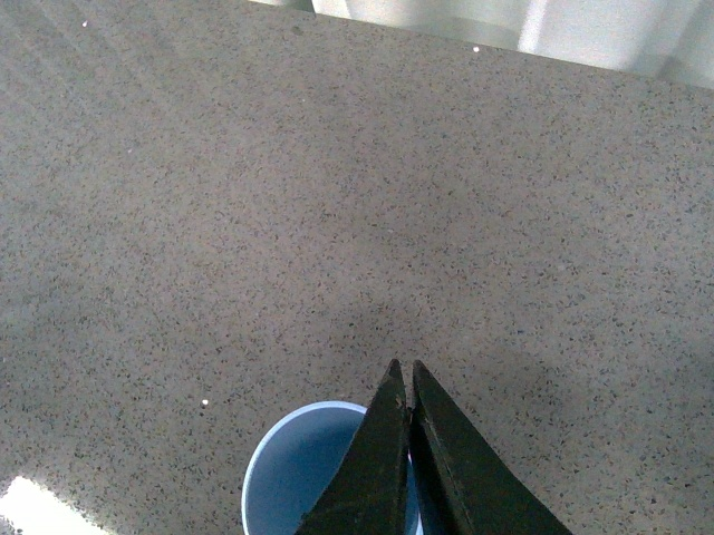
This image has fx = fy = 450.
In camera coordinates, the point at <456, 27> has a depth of 412 mm.
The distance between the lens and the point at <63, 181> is 413 mm.
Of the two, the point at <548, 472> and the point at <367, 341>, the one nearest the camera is the point at <548, 472>.
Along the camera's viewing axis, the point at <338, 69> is 401 mm out.
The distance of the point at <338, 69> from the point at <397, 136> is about 95 mm.
